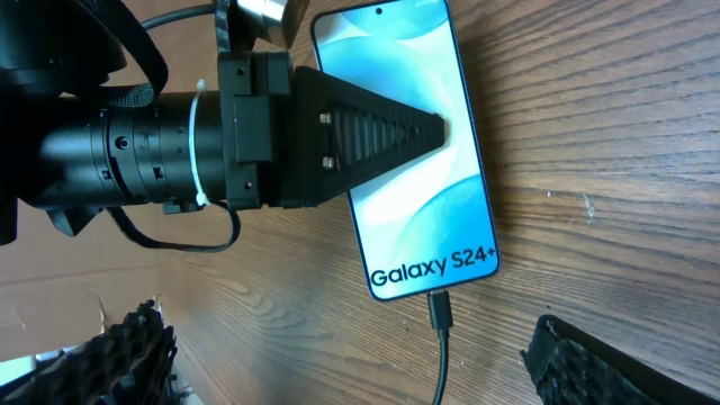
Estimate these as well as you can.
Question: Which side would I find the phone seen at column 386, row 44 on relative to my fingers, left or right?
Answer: Pretty sure it's right.

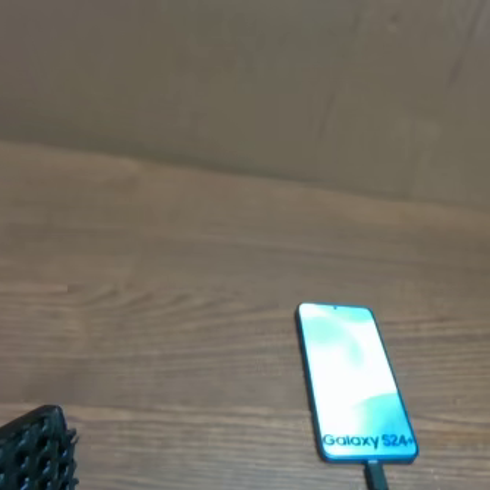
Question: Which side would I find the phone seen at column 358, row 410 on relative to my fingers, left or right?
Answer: Pretty sure it's right.

